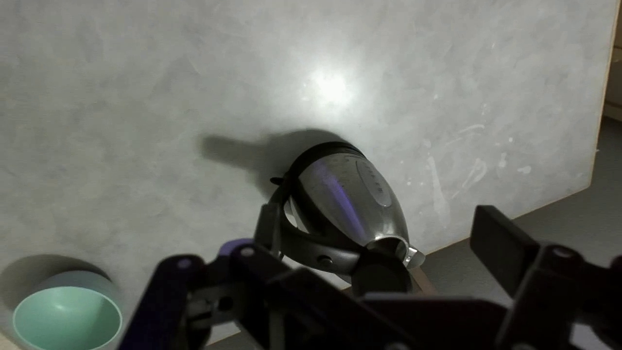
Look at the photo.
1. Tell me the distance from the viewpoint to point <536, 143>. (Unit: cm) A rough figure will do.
72 centimetres
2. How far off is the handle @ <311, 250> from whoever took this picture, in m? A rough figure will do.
0.41 metres
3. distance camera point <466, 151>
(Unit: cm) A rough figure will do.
69 centimetres
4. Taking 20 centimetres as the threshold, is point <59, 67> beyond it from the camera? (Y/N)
Y
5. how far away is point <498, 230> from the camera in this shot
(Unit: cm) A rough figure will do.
14 centimetres
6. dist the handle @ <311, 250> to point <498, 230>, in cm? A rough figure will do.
29 centimetres
